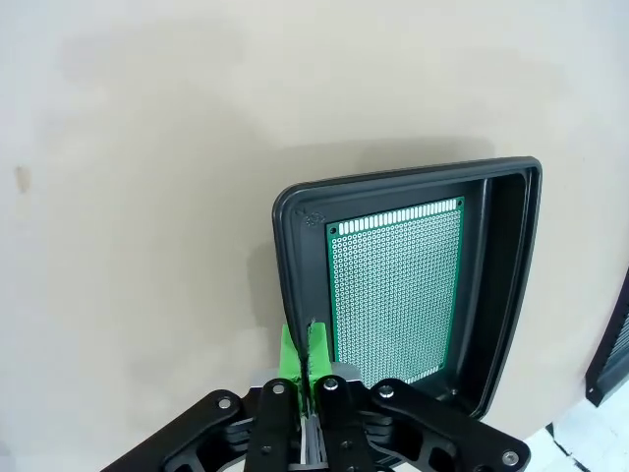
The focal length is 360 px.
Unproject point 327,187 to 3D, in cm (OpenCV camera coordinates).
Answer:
(0.4, -1.7, 11.3)

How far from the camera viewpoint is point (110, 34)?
0.108m

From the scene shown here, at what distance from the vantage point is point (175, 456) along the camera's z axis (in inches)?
2.91

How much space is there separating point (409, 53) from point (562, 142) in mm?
137

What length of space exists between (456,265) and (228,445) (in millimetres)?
138

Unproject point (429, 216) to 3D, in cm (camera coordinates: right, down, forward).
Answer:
(5.3, -1.1, 15.8)

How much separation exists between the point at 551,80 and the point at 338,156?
157 millimetres

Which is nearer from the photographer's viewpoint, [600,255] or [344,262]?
[344,262]

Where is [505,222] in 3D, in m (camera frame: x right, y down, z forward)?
(0.097, -0.009, 0.163)

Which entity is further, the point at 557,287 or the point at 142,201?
the point at 557,287

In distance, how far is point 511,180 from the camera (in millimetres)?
154

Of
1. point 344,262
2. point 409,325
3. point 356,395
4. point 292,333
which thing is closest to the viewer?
point 356,395

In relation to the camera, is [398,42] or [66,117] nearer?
[66,117]

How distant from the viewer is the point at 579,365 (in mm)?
343

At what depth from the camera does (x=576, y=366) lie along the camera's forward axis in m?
0.339

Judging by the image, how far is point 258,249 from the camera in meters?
0.162

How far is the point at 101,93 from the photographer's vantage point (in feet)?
0.381

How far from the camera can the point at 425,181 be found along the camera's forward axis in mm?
124

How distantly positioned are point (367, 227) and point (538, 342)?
0.803ft

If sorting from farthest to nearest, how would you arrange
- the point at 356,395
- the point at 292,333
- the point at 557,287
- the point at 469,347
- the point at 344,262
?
the point at 557,287 → the point at 469,347 → the point at 344,262 → the point at 292,333 → the point at 356,395

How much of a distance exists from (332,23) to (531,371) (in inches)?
13.55

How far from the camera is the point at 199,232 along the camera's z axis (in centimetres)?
15.1

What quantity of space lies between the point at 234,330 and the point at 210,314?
0.052 ft
